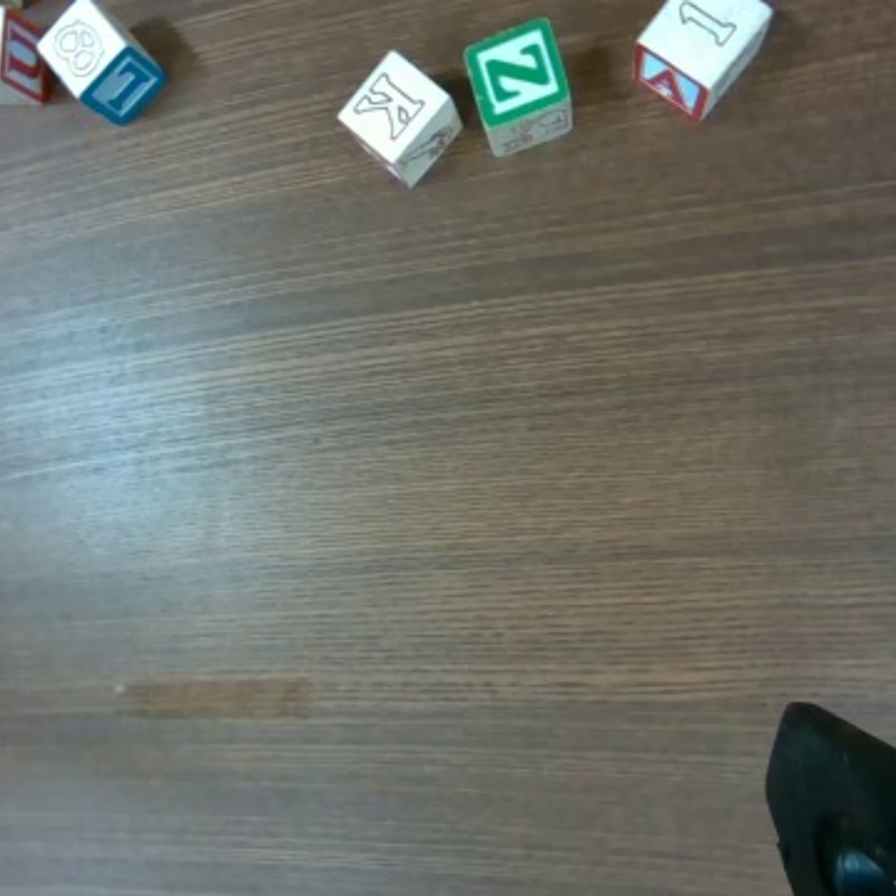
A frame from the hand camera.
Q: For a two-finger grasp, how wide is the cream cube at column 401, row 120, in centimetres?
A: 4 cm
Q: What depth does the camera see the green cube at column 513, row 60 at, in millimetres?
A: 269 mm
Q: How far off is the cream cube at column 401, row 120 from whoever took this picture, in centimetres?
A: 28 cm
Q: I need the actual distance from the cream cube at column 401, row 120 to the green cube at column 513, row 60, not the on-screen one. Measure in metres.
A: 0.04 m
